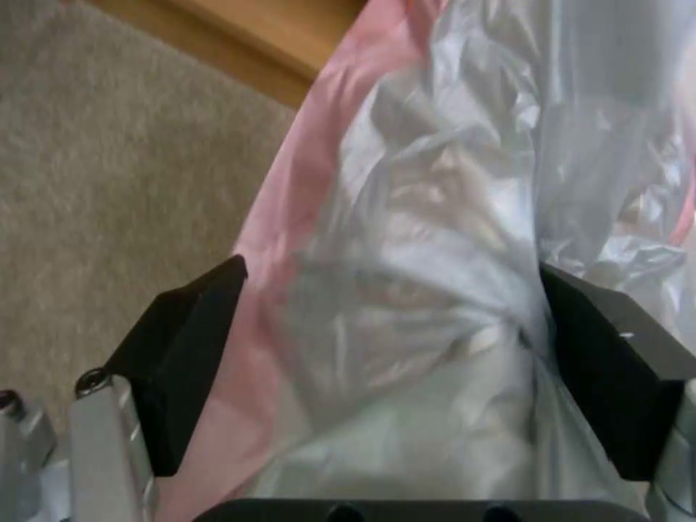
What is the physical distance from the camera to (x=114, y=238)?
13.04 inches

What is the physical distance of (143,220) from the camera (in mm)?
346

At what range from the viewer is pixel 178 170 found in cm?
37.4

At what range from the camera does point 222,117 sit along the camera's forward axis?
1.351 ft

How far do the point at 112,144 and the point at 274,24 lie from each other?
0.662ft

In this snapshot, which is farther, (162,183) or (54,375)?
(162,183)

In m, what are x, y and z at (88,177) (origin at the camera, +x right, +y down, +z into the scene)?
(-0.250, -0.060, 0.340)

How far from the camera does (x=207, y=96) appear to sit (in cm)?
41.3

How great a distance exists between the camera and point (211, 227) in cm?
36.7

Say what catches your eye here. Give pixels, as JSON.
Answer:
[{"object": "garbage bag", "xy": [436, 275]}]

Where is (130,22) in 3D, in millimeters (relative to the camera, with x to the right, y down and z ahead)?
(-250, -204, 404)

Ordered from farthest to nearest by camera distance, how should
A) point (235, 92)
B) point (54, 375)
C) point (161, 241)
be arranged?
1. point (235, 92)
2. point (161, 241)
3. point (54, 375)

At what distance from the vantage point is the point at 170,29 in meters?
0.402

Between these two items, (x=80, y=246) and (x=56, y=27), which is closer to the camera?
(x=80, y=246)

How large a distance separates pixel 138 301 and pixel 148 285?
0.54 inches

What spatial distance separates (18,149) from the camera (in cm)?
32.6

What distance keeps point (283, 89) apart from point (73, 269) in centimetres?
26.1

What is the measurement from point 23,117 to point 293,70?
266 millimetres
